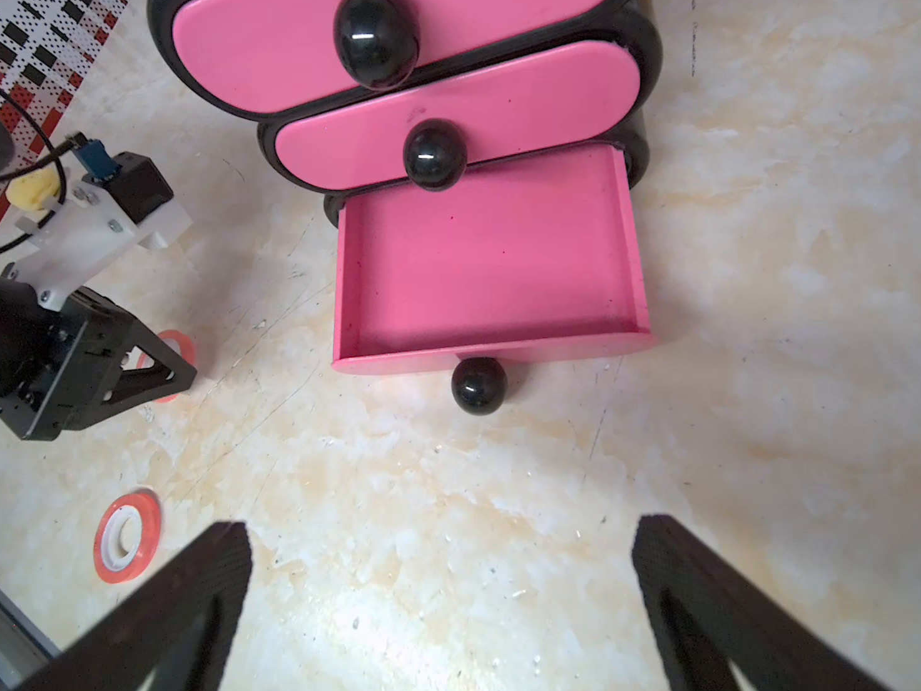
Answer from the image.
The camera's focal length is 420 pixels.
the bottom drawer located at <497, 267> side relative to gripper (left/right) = right
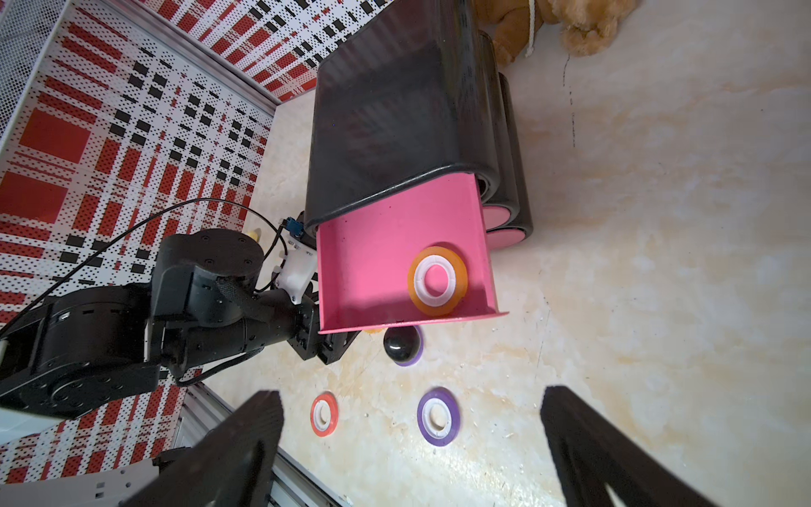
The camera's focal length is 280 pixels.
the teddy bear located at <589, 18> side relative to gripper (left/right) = right
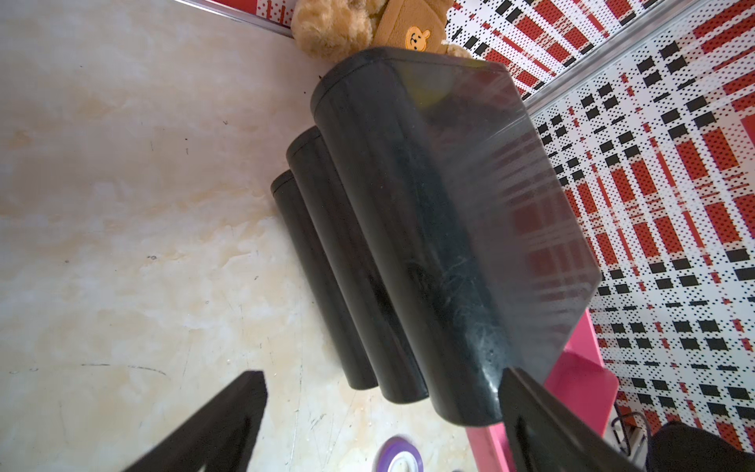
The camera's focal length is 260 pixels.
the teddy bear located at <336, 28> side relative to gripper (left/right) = left
